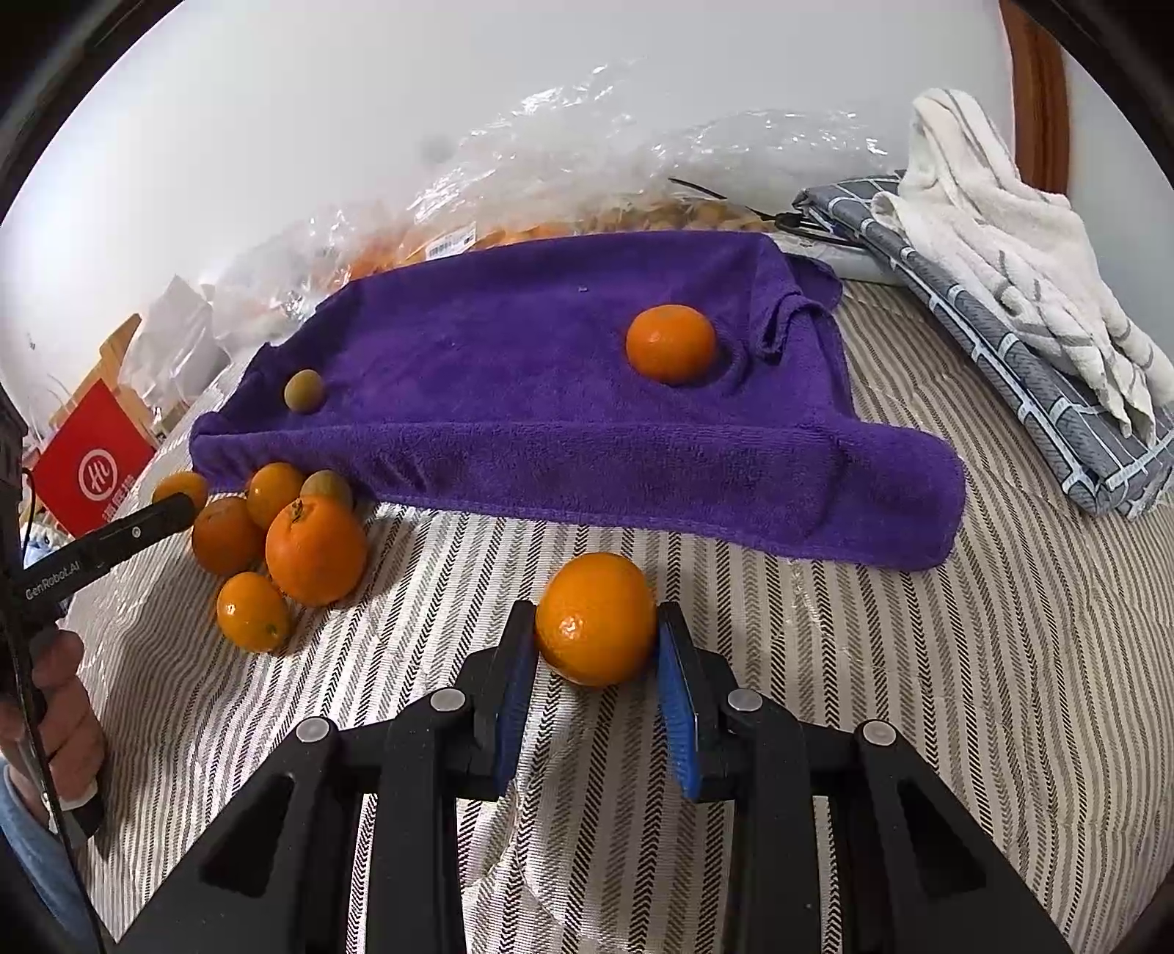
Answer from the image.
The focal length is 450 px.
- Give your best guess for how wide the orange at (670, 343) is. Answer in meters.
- Approximately 0.041 meters.
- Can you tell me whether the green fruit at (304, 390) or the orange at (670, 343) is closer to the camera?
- The orange.
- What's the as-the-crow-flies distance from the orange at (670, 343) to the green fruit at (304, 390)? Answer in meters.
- Approximately 0.216 meters.
